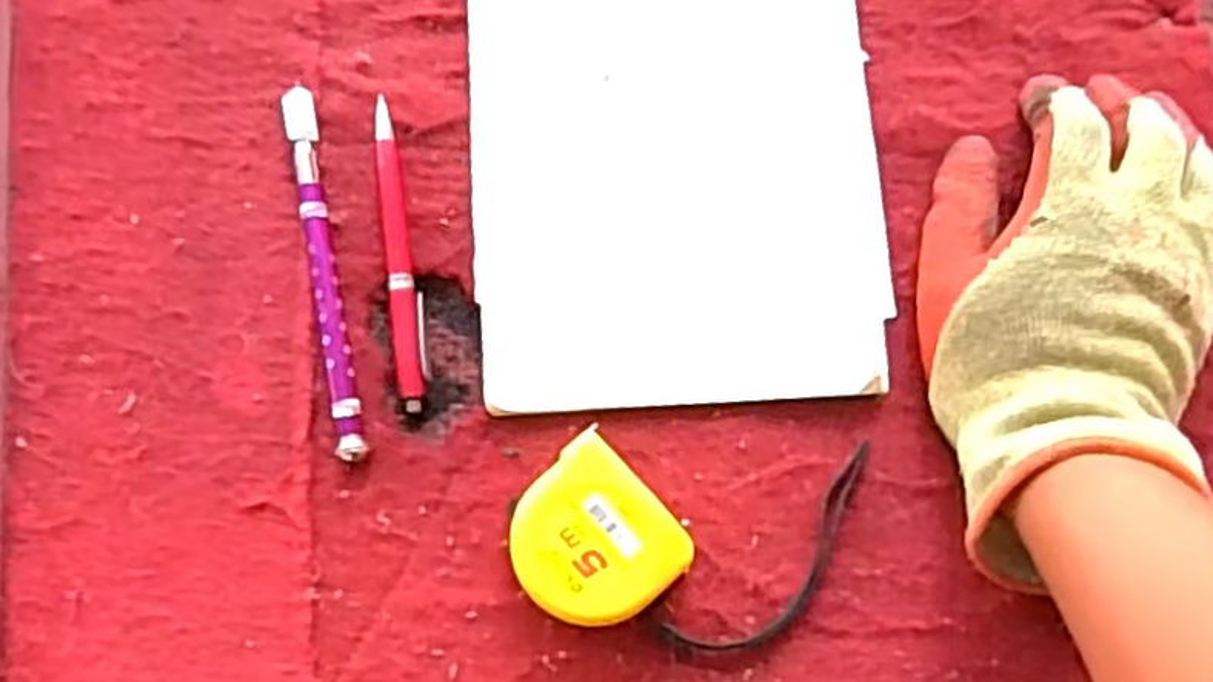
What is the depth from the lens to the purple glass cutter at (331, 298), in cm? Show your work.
Edges: (293, 85), (354, 464)
True size across the view ≈ 16.9 cm
Apparent size = √((354 - 293)² + (464 - 85)²) = 384 px
Focal length ≈ 1050 px
Depth = focal length · true size / apparent size = 1050 · 16.9 / 384 = 46.2 cm
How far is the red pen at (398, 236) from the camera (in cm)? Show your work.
Edges: (384, 95), (416, 417)
True size across the view ≈ 14.4 cm
Apparent size = √((416 - 384)² + (417 - 95)²) = 324 px
Depth = focal length · true size / apparent size = 1050 · 14.4 / 324 = 46.7 cm
